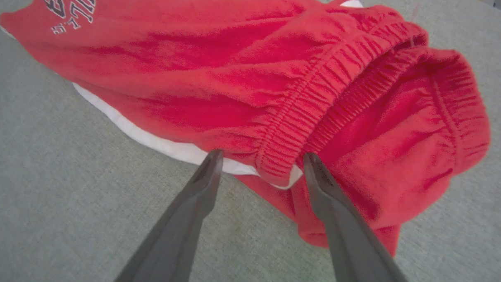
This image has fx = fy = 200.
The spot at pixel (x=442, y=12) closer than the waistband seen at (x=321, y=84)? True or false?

false

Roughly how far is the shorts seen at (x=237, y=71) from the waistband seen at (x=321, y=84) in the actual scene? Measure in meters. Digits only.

0.041

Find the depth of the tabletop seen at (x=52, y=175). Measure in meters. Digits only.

0.145

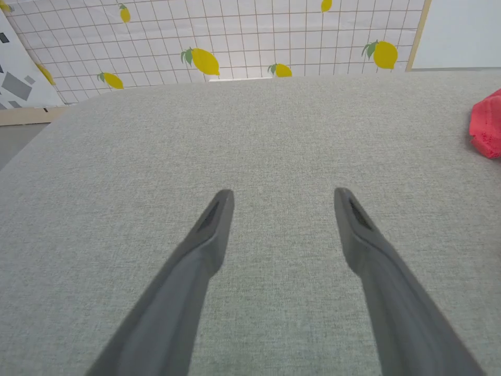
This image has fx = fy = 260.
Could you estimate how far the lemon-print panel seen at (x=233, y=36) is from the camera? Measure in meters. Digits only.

0.782

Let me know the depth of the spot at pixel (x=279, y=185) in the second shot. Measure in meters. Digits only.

0.216

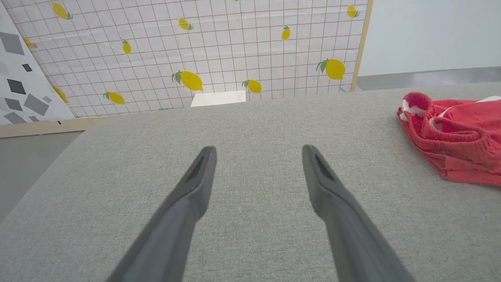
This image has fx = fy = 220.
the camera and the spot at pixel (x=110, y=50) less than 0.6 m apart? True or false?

false

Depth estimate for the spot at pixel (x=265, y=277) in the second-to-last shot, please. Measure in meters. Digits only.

0.169

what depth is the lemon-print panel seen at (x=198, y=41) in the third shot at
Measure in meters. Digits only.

0.802

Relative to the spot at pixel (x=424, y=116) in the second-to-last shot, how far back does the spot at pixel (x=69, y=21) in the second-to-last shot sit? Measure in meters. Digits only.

0.535

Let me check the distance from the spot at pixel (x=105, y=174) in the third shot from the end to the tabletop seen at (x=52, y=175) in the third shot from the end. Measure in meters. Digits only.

0.044

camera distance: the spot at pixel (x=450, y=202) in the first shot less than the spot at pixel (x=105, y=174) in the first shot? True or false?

true

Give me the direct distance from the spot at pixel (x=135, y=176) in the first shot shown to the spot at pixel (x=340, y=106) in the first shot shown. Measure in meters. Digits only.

0.136

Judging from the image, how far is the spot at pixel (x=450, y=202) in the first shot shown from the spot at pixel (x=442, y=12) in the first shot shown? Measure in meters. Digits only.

0.175

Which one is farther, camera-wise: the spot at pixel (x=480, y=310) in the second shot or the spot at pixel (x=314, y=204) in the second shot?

spot at pixel (x=314, y=204) in the second shot

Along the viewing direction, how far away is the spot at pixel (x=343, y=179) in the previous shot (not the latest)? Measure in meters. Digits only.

0.210

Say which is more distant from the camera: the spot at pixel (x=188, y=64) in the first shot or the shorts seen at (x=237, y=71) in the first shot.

spot at pixel (x=188, y=64) in the first shot

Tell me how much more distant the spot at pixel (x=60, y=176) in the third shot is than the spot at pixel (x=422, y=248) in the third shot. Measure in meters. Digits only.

0.128

